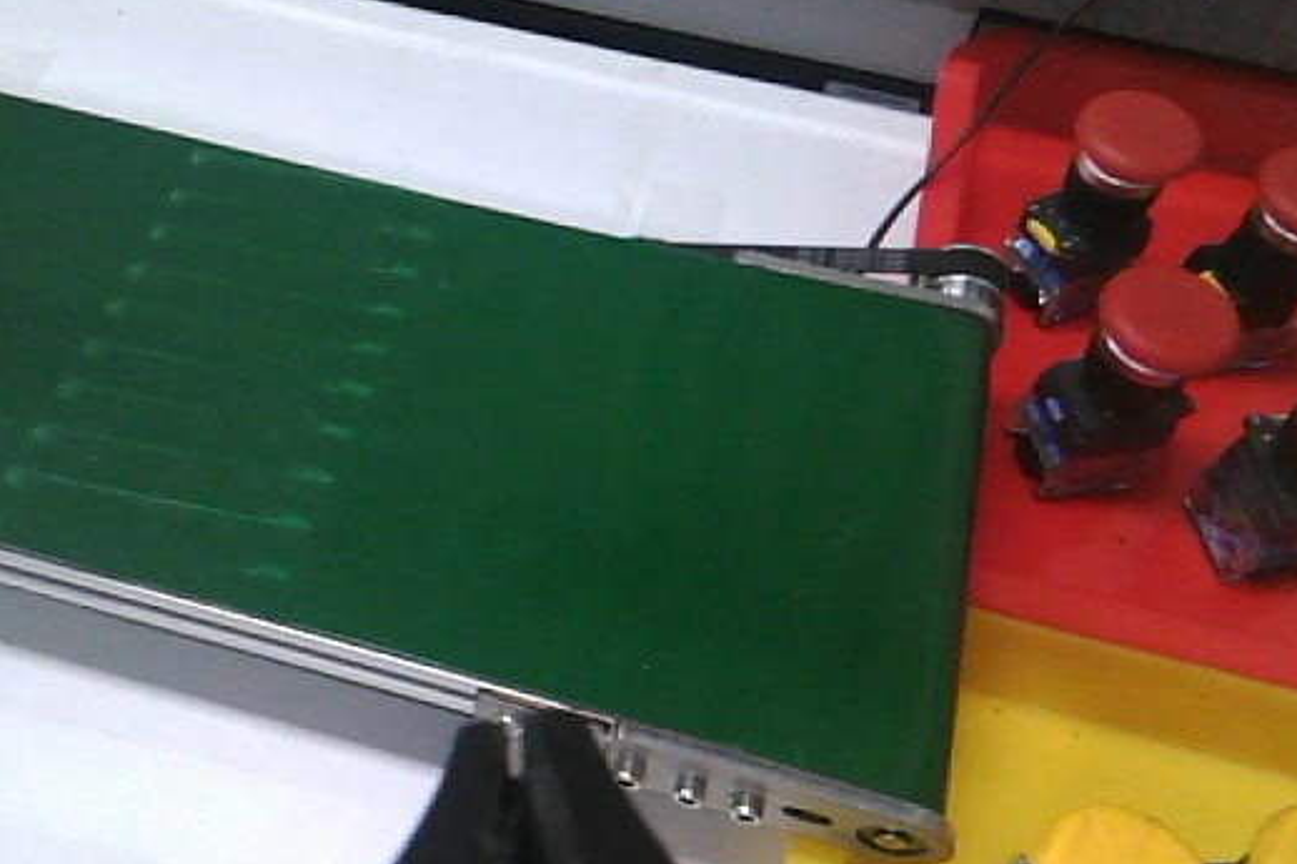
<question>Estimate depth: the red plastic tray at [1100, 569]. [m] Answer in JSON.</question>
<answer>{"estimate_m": 0.390}</answer>
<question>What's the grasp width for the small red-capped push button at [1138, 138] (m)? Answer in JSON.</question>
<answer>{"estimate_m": 0.035}</answer>
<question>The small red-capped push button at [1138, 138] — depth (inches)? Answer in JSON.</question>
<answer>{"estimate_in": 15.2}</answer>
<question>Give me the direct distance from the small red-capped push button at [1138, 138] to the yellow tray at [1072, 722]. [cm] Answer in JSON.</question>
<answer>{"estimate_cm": 18.1}</answer>
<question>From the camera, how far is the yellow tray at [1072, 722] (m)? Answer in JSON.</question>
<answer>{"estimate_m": 0.363}</answer>
